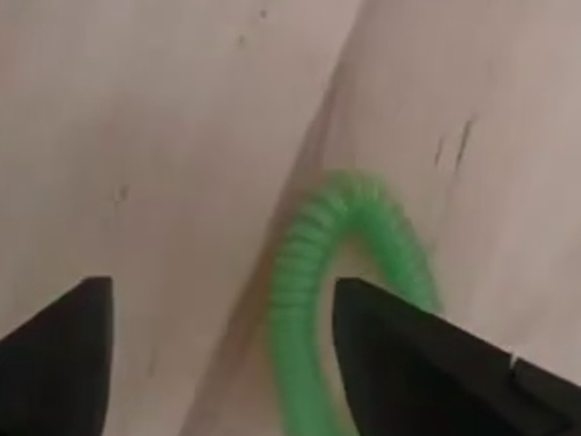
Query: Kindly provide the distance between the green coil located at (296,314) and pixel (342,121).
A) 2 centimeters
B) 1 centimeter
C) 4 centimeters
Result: C)
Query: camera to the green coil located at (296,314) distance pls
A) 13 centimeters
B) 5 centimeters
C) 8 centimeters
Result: A)
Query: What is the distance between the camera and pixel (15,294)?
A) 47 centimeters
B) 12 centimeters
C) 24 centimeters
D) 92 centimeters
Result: B)
